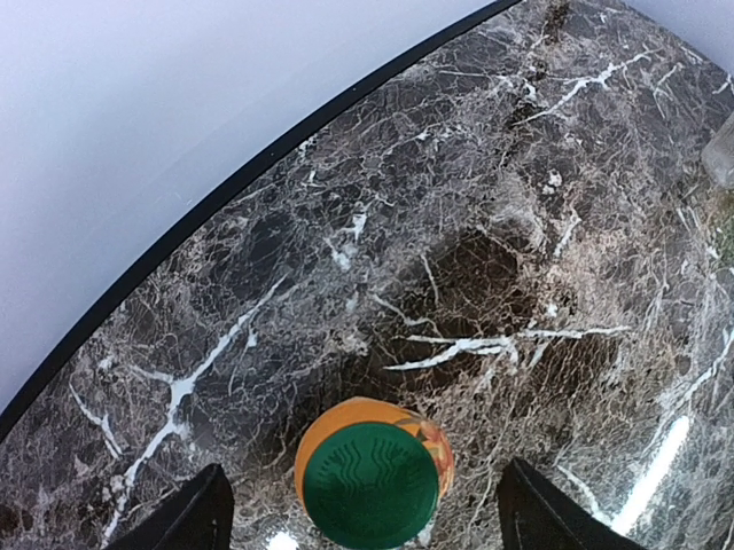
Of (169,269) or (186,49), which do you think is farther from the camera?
(169,269)

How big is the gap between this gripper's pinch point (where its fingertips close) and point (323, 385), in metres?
0.136

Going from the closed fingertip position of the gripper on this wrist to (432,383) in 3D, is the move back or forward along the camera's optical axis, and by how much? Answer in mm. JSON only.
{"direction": "forward", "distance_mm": 130}

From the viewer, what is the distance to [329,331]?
23.9cm

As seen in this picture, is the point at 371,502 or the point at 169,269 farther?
the point at 169,269

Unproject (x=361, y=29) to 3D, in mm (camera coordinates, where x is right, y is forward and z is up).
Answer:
(4, 301, 218)

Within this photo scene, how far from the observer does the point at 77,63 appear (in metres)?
0.155

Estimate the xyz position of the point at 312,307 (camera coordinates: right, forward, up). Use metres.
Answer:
(-0.028, 0.246, -0.020)

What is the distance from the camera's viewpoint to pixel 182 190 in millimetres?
280

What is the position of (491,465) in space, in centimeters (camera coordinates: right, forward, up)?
(7.7, 20.1, -10.9)

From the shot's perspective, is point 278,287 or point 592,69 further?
point 592,69

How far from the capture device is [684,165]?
278 mm

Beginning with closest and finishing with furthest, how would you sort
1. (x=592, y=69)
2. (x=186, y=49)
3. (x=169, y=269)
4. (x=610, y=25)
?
(x=186, y=49), (x=169, y=269), (x=592, y=69), (x=610, y=25)

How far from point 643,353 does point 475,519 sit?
0.518 ft

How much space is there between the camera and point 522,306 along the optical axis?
0.237 metres

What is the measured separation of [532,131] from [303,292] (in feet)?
0.757

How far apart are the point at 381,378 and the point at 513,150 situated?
20.5 centimetres

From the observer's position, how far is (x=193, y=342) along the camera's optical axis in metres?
0.241

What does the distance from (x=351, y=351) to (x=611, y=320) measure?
0.177 metres

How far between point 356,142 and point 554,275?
17.8 cm

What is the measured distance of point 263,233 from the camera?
0.885ft

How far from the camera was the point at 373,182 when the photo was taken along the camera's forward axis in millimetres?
281

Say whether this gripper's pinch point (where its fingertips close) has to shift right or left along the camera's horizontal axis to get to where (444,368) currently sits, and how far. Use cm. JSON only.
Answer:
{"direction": "right", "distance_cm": 4.9}

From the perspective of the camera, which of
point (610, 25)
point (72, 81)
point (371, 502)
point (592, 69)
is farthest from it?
point (610, 25)

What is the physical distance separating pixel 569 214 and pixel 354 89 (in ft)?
0.709

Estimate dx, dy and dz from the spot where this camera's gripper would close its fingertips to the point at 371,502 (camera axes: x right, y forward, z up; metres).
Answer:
(0.001, 0.007, -0.010)

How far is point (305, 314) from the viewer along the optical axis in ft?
0.802
